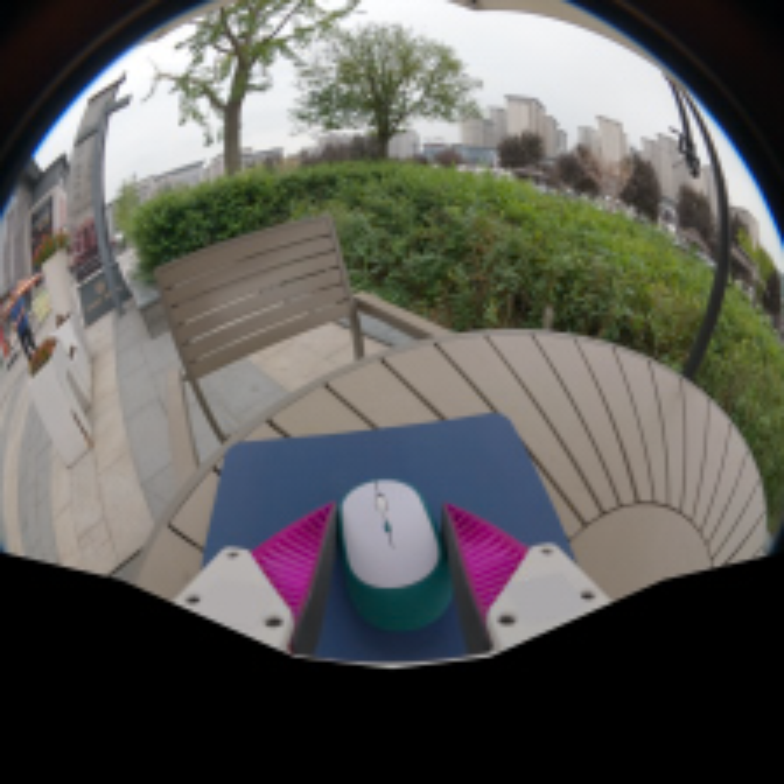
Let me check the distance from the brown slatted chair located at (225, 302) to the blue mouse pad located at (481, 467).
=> I get 62 cm.
